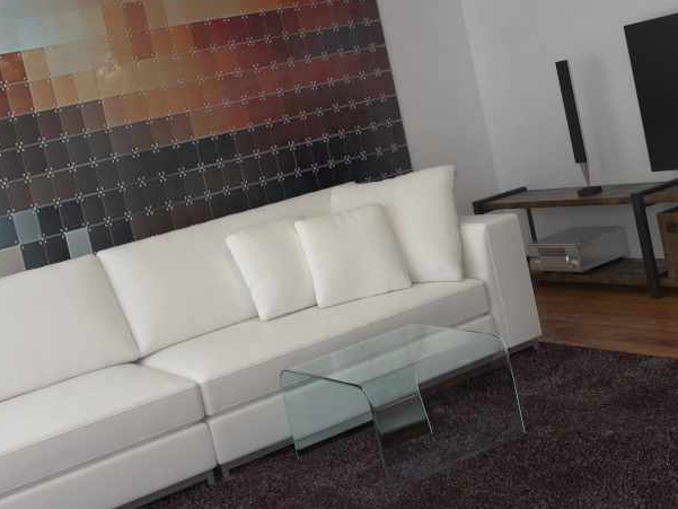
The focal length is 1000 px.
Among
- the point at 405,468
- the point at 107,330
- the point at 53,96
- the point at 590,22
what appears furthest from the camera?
the point at 590,22

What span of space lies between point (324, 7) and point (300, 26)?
192 mm

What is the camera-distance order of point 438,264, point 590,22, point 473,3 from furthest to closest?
1. point 473,3
2. point 590,22
3. point 438,264

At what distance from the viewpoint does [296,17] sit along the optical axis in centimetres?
525

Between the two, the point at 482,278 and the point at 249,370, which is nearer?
the point at 249,370

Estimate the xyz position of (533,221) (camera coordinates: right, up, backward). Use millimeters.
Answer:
(1122, 193, -5851)

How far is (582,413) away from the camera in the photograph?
3417 mm

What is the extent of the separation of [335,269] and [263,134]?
136 cm

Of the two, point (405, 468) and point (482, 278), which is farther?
point (482, 278)

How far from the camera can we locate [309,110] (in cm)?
530

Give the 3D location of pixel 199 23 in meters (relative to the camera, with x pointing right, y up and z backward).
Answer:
(-0.71, 1.17, -4.96)

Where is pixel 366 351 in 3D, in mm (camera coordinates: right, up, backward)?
(91, -330, -3460)

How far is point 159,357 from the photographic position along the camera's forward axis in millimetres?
3877

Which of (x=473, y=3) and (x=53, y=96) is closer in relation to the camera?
(x=53, y=96)

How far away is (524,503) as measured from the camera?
111 inches

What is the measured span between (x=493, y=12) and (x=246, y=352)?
2.93m

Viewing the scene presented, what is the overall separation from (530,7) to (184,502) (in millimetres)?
3352

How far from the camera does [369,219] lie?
4.16 m

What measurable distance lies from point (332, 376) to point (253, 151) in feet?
7.04

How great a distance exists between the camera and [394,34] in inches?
221

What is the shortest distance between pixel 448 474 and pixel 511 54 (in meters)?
3.13

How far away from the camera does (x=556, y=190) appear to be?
5538 mm

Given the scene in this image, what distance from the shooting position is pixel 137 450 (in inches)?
131
